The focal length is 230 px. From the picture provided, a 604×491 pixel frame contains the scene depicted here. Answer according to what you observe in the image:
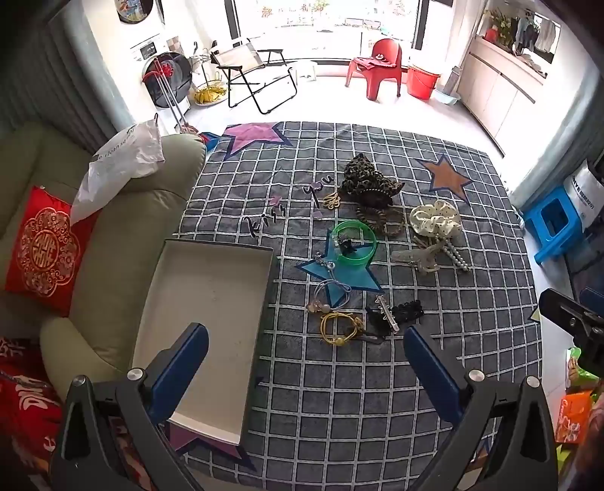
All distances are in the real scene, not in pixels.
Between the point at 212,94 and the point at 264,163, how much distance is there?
6.562 feet

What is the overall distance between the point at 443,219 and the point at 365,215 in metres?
0.141

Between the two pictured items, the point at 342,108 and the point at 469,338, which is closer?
the point at 469,338

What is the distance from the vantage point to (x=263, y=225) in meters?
0.401

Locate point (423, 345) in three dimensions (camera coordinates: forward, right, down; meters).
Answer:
(0.082, 0.049, 0.036)

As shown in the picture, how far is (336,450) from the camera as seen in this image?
0.246 metres

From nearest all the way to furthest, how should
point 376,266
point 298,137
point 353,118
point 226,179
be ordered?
point 376,266 < point 226,179 < point 298,137 < point 353,118

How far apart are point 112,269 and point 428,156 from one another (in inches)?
35.06

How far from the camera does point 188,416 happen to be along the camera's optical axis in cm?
27.0

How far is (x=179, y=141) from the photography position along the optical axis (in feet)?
2.027

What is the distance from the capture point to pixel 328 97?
5.244ft

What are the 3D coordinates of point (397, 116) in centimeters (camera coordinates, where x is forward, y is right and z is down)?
(146.9, 72.5, -110.5)

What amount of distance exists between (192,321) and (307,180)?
0.334 meters

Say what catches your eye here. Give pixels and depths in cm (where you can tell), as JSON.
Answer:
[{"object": "blue star", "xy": [340, 276], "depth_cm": 35.9}, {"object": "yellow hair tie", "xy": [340, 329]}, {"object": "green bangle", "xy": [355, 242]}, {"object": "black lace clip", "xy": [404, 314]}, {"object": "cream dotted scrunchie", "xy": [436, 221], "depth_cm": 34.8}, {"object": "beige sofa", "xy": [125, 234], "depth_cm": 53.0}]

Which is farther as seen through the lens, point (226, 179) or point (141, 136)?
point (141, 136)

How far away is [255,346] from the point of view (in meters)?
0.296

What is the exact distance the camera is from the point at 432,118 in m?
1.478

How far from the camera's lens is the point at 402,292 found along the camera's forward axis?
0.341m
